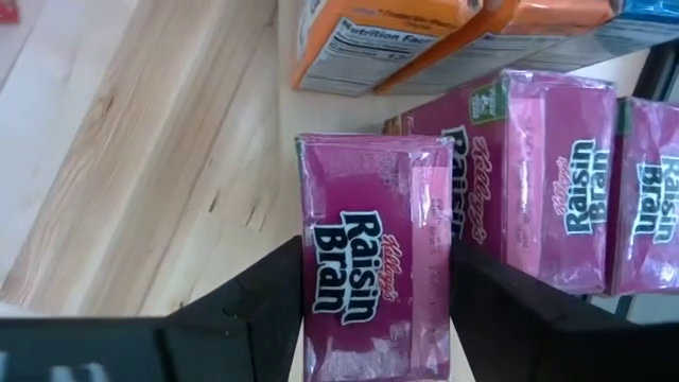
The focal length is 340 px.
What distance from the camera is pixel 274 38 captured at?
0.24 m

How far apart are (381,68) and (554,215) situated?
0.09 m

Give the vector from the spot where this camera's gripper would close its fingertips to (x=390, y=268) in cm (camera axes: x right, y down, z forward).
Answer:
(0.3, 0.2, -1.6)

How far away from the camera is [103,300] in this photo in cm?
22.0

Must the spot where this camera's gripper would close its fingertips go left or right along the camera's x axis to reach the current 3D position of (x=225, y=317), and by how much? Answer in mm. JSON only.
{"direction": "left", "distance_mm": 30}

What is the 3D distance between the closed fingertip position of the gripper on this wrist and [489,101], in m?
0.06

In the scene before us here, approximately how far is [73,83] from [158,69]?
0.163 ft

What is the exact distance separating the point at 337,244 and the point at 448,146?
40 mm

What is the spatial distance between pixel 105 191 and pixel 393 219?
20.7 cm

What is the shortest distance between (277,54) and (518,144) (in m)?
0.19

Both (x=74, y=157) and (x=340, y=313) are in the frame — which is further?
(x=74, y=157)

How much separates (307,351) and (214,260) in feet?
0.54

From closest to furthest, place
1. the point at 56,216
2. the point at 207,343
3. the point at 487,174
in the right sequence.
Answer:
the point at 207,343
the point at 487,174
the point at 56,216

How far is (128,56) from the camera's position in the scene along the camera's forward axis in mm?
218

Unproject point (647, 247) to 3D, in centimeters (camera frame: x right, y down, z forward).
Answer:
(10.7, 1.9, 11.9)

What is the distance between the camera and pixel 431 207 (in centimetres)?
9.4

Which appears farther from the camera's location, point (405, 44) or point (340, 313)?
point (405, 44)

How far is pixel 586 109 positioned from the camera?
0.361ft

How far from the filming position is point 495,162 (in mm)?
108

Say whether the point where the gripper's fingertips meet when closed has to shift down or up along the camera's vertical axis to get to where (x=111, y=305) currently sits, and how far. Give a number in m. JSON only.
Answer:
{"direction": "down", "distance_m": 0.055}

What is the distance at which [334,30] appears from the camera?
0.377 feet

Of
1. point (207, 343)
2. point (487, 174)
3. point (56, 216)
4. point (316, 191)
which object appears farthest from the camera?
point (56, 216)

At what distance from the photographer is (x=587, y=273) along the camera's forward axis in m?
0.12

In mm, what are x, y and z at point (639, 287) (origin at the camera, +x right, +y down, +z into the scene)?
(106, 33, 120)

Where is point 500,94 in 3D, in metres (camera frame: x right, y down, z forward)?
(0.049, -0.030, 0.106)

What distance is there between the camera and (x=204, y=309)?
0.203 ft

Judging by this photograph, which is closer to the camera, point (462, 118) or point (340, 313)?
point (340, 313)
